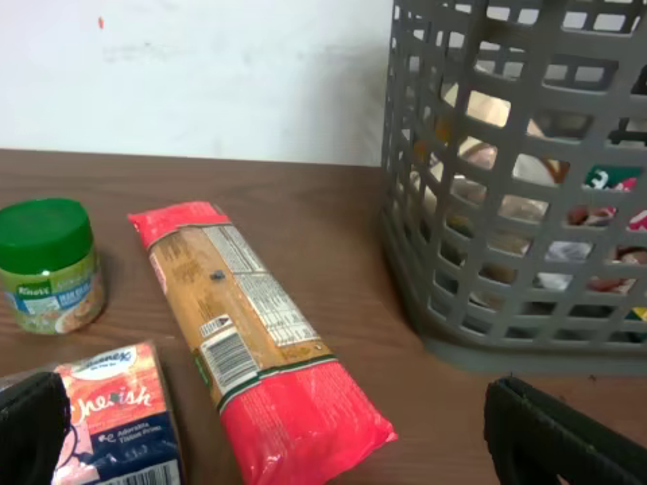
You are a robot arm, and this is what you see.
Q: I'm curious how long the container @ [38, 229] is. Measure in inches.
A: Roughly 3.9 in.
Q: Camera-wise, the red pasta packet @ [305, 425] or the container @ [38, 229], which is closer?
A: The red pasta packet.
